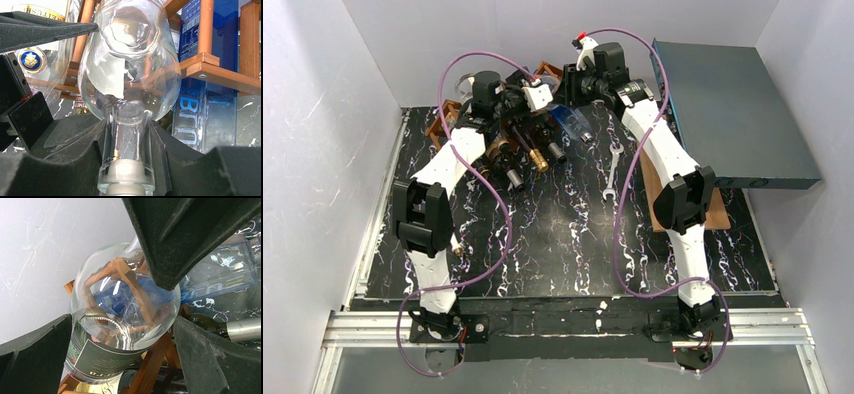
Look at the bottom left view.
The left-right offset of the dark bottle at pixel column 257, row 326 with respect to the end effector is 6.6 in to the right.
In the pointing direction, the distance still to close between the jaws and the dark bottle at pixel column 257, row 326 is 1.1 in.
